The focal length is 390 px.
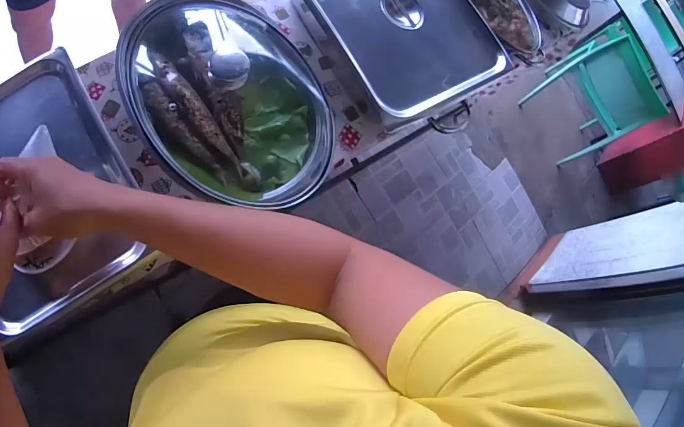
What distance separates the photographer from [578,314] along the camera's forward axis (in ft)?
4.573

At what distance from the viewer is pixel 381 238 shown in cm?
152.3

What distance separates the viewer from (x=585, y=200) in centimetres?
226.9

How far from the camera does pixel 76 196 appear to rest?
9.55 inches

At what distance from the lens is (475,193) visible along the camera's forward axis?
175.0 cm

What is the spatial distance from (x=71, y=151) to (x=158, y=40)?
206 millimetres

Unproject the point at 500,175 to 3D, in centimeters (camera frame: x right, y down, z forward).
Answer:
(81.0, -17.7, 184.4)

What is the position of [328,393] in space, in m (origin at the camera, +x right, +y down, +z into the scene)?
(-0.004, 0.096, 0.192)

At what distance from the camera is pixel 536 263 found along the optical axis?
1.744m

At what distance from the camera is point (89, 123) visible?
0.386 meters

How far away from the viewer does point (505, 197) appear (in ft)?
5.976

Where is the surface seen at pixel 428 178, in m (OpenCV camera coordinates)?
(0.381, -0.148, 1.661)

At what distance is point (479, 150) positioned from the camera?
181.7 centimetres

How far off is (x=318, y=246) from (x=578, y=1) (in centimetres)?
103.2

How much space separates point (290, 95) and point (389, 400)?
45.1cm

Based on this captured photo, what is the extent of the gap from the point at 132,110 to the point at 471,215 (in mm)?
1558
